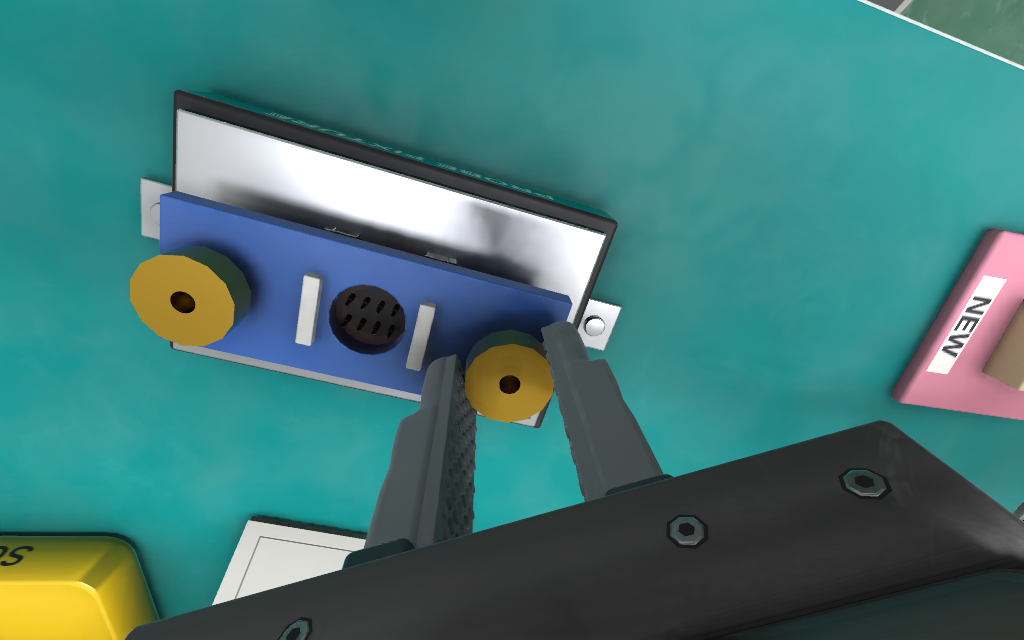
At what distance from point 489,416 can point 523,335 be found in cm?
2.8

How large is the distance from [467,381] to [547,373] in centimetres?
2.4

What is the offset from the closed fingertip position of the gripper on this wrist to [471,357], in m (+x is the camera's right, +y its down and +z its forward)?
(-0.011, -0.003, -0.010)

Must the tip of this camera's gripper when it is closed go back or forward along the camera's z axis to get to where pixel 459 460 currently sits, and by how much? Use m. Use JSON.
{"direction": "back", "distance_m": 0.039}

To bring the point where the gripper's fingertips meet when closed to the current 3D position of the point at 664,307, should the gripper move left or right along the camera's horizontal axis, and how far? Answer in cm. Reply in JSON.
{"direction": "right", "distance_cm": 7.3}

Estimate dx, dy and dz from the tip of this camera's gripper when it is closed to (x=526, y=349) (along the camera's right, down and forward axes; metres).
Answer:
(0.006, -0.006, -0.015)

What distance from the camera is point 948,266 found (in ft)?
0.703

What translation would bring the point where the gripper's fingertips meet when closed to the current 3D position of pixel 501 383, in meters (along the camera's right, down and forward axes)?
(-0.002, 0.005, -0.005)

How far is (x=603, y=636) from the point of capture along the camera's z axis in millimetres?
47

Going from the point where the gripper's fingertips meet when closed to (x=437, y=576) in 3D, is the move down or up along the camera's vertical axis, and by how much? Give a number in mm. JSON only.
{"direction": "down", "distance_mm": 18}

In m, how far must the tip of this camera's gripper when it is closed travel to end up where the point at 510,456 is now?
0.110

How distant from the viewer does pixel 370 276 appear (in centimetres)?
14.6

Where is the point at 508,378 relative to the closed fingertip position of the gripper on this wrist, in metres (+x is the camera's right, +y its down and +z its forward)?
(0.000, 0.004, 0.000)

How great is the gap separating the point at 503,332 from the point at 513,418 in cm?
2.8

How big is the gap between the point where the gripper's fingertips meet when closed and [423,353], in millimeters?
28

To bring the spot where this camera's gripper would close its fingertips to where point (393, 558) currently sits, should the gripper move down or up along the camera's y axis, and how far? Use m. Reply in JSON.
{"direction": "down", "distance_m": 0.018}

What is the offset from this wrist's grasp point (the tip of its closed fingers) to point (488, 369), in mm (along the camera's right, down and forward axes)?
(-6, 0, -13)

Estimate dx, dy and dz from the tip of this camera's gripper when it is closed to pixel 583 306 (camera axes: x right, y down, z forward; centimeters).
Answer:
(3.1, -2.1, 3.7)

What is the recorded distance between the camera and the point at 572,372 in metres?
0.116

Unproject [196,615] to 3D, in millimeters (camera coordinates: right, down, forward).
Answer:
(-45, 42, 66)
